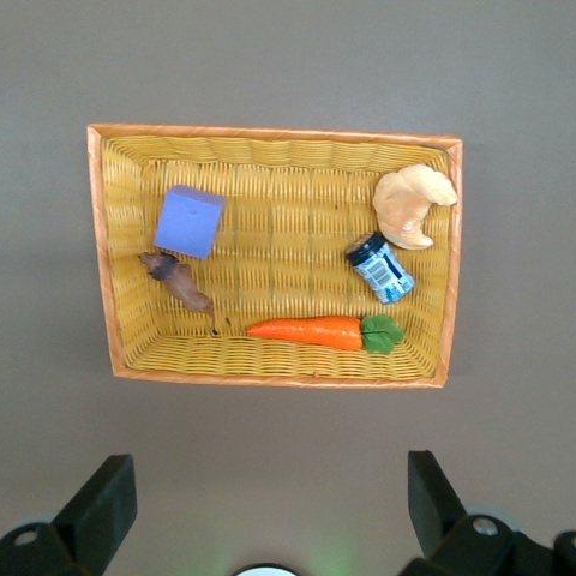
Measured from the camera, the brown basket is 550mm away.
The span of the brown basket from edge to edge is 392mm.
The distance separating the brown basket @ (x=297, y=186) and the purple block @ (x=190, y=215) is roughly 134mm.
